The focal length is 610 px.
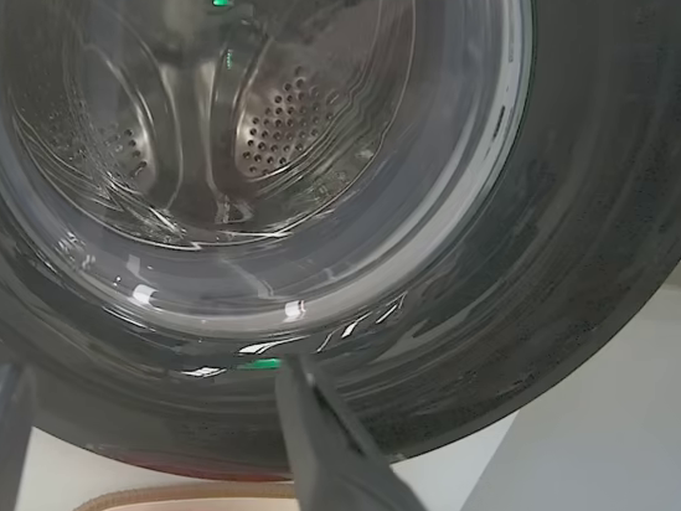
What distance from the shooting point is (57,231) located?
14.31 inches

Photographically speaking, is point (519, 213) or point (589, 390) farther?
point (589, 390)

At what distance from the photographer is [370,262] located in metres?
0.41

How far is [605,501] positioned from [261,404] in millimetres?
578

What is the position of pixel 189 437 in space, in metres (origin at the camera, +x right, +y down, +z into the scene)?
(-0.098, 0.121, 0.391)

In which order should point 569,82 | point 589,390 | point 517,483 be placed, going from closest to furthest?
point 569,82, point 517,483, point 589,390

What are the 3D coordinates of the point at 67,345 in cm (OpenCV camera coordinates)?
(-17.2, 5.8, 36.2)

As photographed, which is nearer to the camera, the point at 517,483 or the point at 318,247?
the point at 318,247

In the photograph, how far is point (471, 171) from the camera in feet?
1.27

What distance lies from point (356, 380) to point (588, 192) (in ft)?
0.55

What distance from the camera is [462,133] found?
38.4 centimetres

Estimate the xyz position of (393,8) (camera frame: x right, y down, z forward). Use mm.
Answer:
(28, -138, 358)

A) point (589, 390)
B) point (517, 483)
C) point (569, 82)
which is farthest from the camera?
point (589, 390)

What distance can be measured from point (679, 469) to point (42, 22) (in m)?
0.95

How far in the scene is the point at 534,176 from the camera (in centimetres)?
37.2

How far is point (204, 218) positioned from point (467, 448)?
0.31 m

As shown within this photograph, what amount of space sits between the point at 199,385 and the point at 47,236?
5.54 inches

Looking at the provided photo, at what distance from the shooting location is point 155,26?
13.26 inches

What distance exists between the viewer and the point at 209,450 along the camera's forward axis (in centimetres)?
39.4

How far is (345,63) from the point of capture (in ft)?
1.23

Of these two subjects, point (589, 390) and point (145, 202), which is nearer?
point (145, 202)

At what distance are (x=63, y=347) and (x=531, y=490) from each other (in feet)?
2.06

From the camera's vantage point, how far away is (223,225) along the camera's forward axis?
40.9 centimetres
